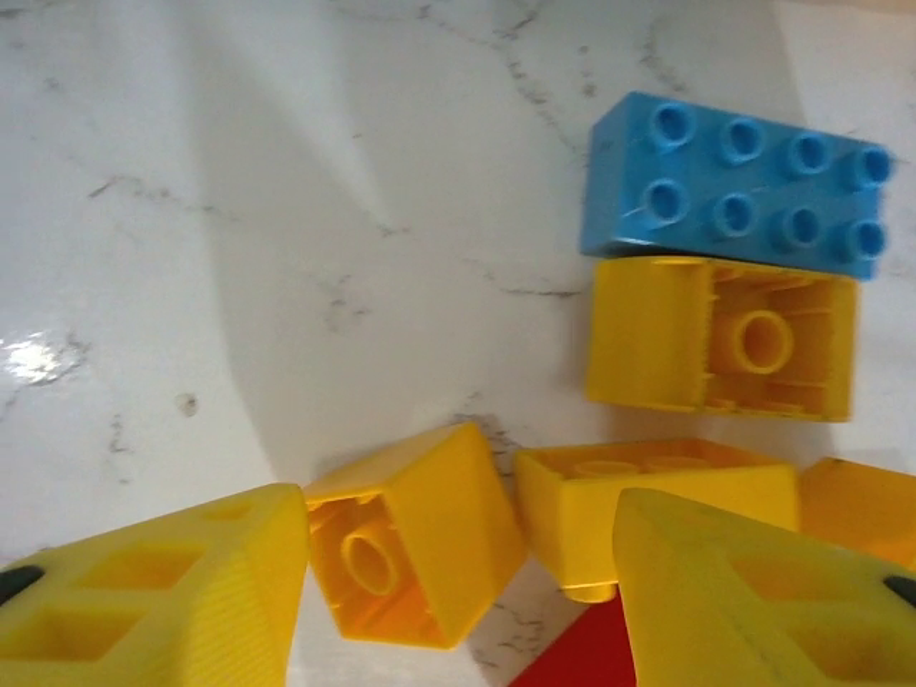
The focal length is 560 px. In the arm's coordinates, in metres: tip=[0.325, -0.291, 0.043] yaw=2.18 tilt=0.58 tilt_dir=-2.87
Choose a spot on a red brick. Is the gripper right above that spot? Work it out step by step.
Red brick: pixel (573, 661)
Going straight down, the gripper lands at: (454, 506)
Offset right in the picture ≈ 0.029 m
Offset up in the picture ≈ -0.039 m
Picture right, in the arm's axes = (cos(yaw), sin(yaw)) = (cos(2.18), sin(2.18)) = (-0.572, 0.820)
Picture up, in the arm's axes = (-sin(yaw), cos(yaw)) = (-0.820, -0.572)
Move = offset right × picture right + offset up × picture up = 0.029 × (-0.572, 0.820) + (-0.039) × (-0.820, -0.572) = (0.015, 0.046) m
Target = tip + move = (0.325, -0.291) + (0.015, 0.046) = (0.340, -0.245) m
Distance to move = √(0.015² + 0.046²) = 0.048 m
Lined up (within 0.02 m)? 0.048 ≥ 0.02, so no
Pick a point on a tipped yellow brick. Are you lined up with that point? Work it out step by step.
Tipped yellow brick: pixel (414, 551)
Going straight down, the gripper lands at: (454, 506)
Offset right in the picture ≈ -0.008 m
Offset up in the picture ≈ -0.006 m
Picture right, in the arm's axes = (cos(yaw), sin(yaw)) = (cos(2.18), sin(2.18)) = (-0.572, 0.820)
Picture up, in the arm's axes = (-sin(yaw), cos(yaw)) = (-0.820, -0.572)
Move = offset right × picture right + offset up × picture up = -0.008 × (-0.572, 0.820) + (-0.006) × (-0.820, -0.572) = (0.009, -0.003) m
Target = tip + move = (0.325, -0.291) + (0.009, -0.003) = (0.334, -0.294) m
Distance to move = √(0.009² + (-0.003)²) = 0.009 m
Lined up (within 0.02 m)? 0.009 < 0.02, so yes
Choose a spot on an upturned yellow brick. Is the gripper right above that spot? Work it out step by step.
Upturned yellow brick: pixel (723, 339)
Going straight down, the gripper lands at: (454, 506)
Offset right in the picture ≈ 0.058 m
Offset up in the picture ≈ 0.030 m
Picture right, in the arm's axes = (cos(yaw), sin(yaw)) = (cos(2.18), sin(2.18)) = (-0.572, 0.820)
Picture up, in the arm's axes = (-sin(yaw), cos(yaw)) = (-0.820, -0.572)
Move = offset right × picture right + offset up × picture up = 0.058 × (-0.572, 0.820) + 0.030 × (-0.820, -0.572) = (-0.058, 0.030) m
Target = tip + move = (0.325, -0.291) + (-0.058, 0.030) = (0.267, -0.261) m
Distance to move = √((-0.058)² + 0.030²) = 0.065 m
Lined up (within 0.02 m)? 0.065 ≥ 0.02, so no
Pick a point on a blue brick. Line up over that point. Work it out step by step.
Blue brick: pixel (737, 183)
Going straight down, the gripper lands at: (454, 506)
Offset right in the picture ≈ 0.060 m
Offset up in the picture ≈ 0.063 m
Picture right, in the arm's axes = (cos(yaw), sin(yaw)) = (cos(2.18), sin(2.18)) = (-0.572, 0.820)
Picture up, in the arm's axes = (-sin(yaw), cos(yaw)) = (-0.820, -0.572)
Move = offset right × picture right + offset up × picture up = 0.060 × (-0.572, 0.820) + 0.063 × (-0.820, -0.572) = (-0.086, 0.013) m
Target = tip + move = (0.325, -0.291) + (-0.086, 0.013) = (0.239, -0.278) m
Distance to move = √((-0.086)² + 0.013²) = 0.087 m
Lined up to begin with (within 0.02 m)? 0.087 ≥ 0.02, so no
